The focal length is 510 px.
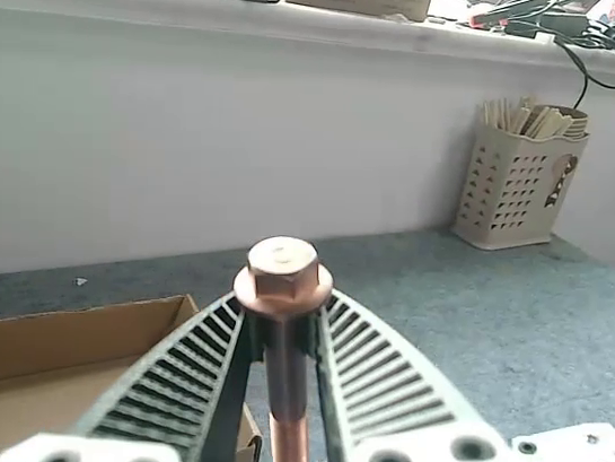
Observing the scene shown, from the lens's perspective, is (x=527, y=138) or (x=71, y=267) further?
(x=527, y=138)

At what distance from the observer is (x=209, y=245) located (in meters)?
0.568

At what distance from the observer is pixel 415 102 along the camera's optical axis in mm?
611

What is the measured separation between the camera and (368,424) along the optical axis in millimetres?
84

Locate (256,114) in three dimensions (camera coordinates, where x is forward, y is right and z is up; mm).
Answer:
(521, -52, 120)

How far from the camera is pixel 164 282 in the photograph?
0.504 meters

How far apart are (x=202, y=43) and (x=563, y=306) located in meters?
0.478

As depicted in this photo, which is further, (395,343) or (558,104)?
(558,104)

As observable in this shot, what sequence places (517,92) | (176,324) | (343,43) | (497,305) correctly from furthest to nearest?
1. (517,92)
2. (497,305)
3. (343,43)
4. (176,324)

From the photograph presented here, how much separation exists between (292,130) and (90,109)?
20.5 cm

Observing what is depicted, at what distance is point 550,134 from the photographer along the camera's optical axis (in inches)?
25.38

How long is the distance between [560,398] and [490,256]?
10.08 inches

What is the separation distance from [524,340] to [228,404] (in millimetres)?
477

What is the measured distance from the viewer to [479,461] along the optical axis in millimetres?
75

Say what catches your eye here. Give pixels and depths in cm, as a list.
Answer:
- long copper-coloured hex-head bolt (286, 380): 12.6 cm

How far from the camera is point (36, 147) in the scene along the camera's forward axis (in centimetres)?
43.8

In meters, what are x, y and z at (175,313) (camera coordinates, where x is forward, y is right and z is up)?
(0.402, -0.105, -0.065)

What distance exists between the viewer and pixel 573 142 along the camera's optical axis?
66.0 centimetres
